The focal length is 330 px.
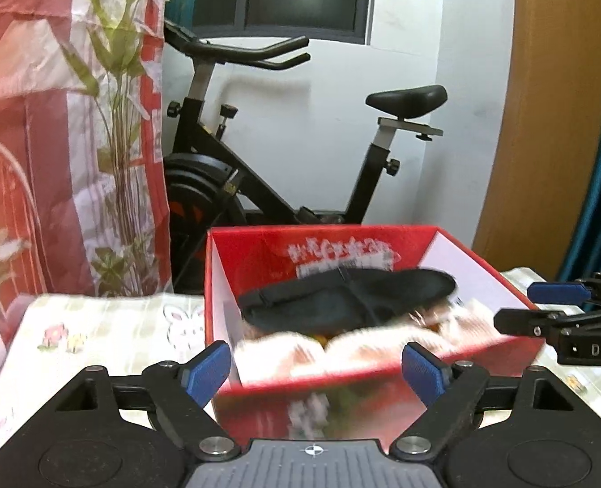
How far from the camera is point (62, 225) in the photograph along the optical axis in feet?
1.60

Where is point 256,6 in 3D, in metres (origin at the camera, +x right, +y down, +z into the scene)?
(-0.188, -0.974, 1.114)

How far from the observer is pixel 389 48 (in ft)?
3.51

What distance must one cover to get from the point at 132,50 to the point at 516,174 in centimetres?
92.8

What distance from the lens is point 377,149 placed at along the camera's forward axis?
0.96m

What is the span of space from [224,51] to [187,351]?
64.9 centimetres

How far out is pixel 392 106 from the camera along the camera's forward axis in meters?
0.89

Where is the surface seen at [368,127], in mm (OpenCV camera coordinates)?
(253, -448, 1208)

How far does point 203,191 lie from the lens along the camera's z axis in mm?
1007

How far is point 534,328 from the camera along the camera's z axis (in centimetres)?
16.4

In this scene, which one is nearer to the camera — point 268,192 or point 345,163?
point 268,192

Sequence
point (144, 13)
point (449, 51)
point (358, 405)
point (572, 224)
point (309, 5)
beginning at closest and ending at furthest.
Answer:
point (358, 405), point (144, 13), point (572, 224), point (449, 51), point (309, 5)

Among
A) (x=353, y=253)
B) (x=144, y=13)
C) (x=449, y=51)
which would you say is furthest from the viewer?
(x=449, y=51)

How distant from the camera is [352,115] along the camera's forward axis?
119.1 centimetres

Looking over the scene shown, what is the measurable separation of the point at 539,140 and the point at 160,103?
37.87 inches

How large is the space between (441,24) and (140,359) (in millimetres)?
1369

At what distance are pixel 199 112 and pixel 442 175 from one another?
2.713ft

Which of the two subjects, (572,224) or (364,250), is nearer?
(364,250)

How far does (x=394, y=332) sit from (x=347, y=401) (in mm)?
92

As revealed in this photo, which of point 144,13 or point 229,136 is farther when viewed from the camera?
point 229,136

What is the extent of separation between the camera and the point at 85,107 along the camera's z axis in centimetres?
49.8

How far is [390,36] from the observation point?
41.24 inches

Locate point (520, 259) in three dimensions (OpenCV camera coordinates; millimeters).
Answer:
(578, 32, 747)
